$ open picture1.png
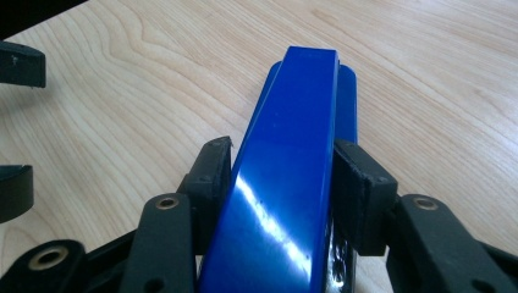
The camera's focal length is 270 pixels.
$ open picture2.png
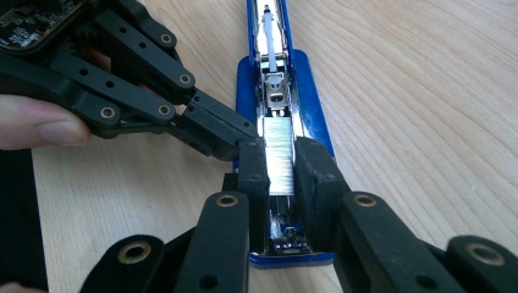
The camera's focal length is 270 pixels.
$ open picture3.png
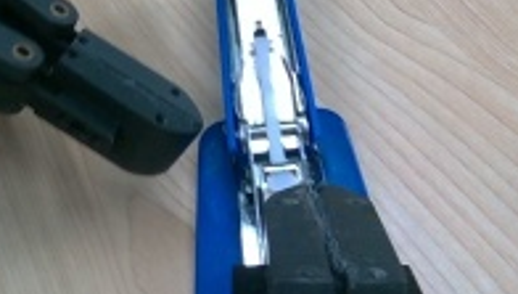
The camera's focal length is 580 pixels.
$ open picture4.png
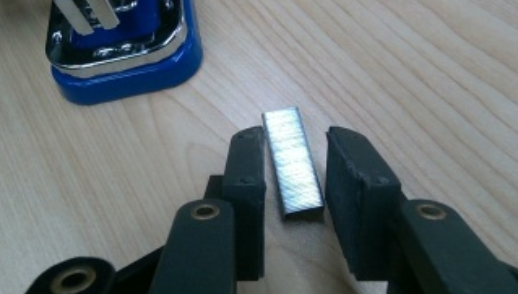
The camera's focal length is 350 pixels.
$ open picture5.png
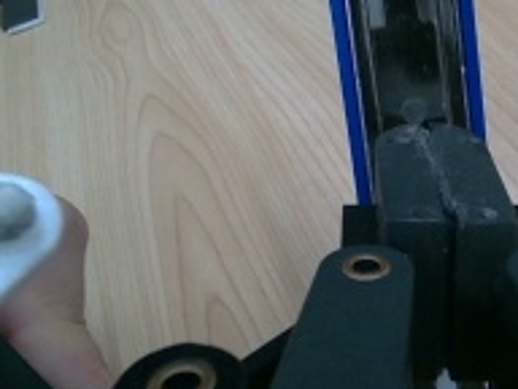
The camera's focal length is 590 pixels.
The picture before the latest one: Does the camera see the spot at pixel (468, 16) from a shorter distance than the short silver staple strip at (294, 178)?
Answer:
no
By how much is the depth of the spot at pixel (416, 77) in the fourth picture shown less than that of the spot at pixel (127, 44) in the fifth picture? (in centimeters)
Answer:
18.5
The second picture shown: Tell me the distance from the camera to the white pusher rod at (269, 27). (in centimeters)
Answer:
16.2
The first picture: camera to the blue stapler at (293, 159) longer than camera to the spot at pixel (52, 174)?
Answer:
no
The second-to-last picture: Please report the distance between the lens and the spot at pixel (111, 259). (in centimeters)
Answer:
11.0
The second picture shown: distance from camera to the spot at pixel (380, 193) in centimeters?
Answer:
14.2
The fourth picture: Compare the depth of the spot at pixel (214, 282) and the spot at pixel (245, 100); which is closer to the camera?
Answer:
spot at pixel (214, 282)
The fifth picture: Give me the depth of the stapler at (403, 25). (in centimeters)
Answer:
11.0
